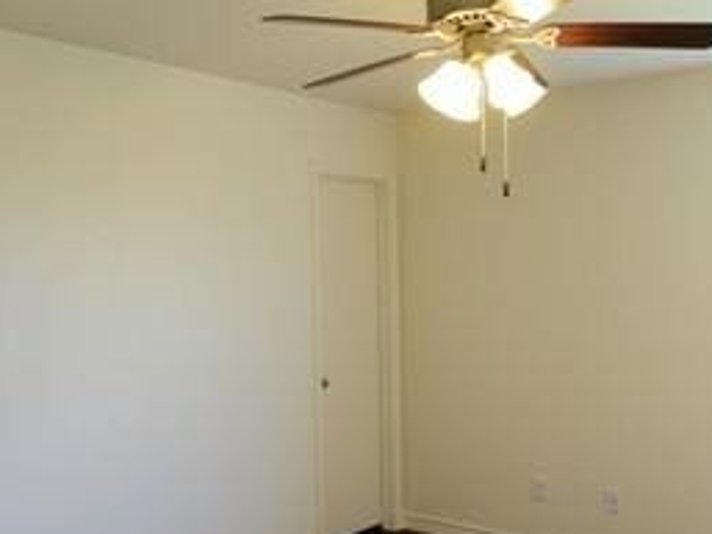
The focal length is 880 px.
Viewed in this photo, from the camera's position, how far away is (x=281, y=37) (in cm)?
345

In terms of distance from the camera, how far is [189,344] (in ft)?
13.3

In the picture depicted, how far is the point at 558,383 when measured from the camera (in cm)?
467

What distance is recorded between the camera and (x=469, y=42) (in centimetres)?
234

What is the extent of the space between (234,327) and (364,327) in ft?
3.68

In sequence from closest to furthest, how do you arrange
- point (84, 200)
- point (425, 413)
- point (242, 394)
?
1. point (84, 200)
2. point (242, 394)
3. point (425, 413)

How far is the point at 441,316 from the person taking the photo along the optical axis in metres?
5.10

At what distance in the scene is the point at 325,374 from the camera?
4.91m

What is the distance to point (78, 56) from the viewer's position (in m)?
3.59

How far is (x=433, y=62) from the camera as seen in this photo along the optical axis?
3.74m

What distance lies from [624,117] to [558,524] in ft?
7.03

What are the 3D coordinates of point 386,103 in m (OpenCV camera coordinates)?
(0.17, -0.91, 4.96)

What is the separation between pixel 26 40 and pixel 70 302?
3.41 ft

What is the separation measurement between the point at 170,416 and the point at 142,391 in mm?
197

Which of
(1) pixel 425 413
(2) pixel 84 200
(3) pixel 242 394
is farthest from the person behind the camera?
(1) pixel 425 413

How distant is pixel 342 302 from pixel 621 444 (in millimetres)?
1683

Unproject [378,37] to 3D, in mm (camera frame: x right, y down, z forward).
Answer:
(85, -896, 3464)

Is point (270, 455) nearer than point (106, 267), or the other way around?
point (106, 267)

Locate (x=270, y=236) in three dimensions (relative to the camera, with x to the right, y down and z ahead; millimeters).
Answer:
(-434, -151, 4442)

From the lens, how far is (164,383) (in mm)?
3927

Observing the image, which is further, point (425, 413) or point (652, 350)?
point (425, 413)

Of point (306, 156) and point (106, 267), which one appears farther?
point (306, 156)

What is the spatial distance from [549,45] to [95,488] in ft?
8.31
